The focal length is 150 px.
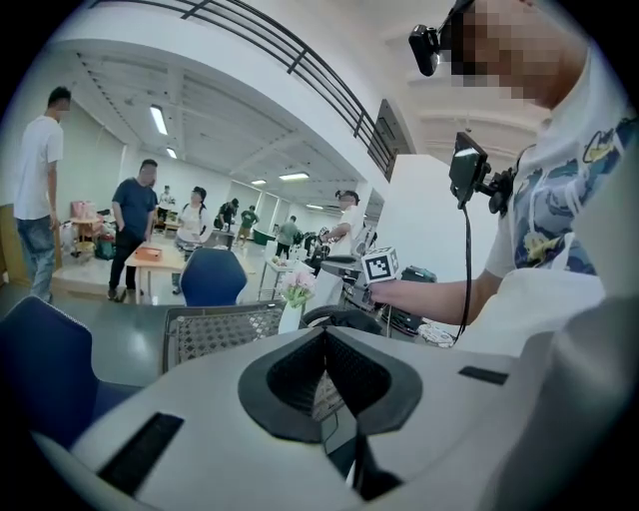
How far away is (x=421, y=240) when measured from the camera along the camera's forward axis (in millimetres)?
2827

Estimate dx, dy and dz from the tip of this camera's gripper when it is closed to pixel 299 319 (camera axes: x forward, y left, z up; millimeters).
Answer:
(458, 97, -209)

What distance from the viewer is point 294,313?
548mm

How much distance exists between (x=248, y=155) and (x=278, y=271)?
3500mm

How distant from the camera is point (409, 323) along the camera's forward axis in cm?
215.6

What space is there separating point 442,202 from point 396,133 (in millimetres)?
4109

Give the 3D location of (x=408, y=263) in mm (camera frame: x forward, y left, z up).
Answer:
(2934, -1848, -212)

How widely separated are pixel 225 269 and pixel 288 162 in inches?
136.69

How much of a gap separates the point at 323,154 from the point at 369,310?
3156 mm

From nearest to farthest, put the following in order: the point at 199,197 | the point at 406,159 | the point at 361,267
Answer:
1. the point at 361,267
2. the point at 199,197
3. the point at 406,159

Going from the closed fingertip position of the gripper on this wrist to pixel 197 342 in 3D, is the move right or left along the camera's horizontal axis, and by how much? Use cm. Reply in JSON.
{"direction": "left", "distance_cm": 45.3}

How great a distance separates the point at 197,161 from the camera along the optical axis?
3728 mm

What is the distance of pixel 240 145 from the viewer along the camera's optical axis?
286.5cm

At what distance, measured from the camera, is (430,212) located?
8.997 feet

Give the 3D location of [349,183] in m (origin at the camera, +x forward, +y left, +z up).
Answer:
(3.764, -0.758, 1.887)

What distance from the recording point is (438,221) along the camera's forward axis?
263.4 cm

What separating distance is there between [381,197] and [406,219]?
2.533ft

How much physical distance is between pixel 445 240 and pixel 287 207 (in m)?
5.425

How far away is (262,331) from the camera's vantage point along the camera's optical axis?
59.6 centimetres

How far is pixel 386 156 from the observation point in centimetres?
324.8

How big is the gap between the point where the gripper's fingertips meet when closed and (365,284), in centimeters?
26.3

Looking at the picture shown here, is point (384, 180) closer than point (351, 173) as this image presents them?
No

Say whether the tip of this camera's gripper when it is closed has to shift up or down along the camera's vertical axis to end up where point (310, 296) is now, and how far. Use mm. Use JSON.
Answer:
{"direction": "down", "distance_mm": 97}

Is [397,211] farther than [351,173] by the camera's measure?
Yes

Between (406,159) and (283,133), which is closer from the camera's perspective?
(283,133)

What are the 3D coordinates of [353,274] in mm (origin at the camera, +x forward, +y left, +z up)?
(375, -82, -53)

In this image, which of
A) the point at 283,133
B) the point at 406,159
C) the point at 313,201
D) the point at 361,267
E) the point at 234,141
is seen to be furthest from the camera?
the point at 313,201
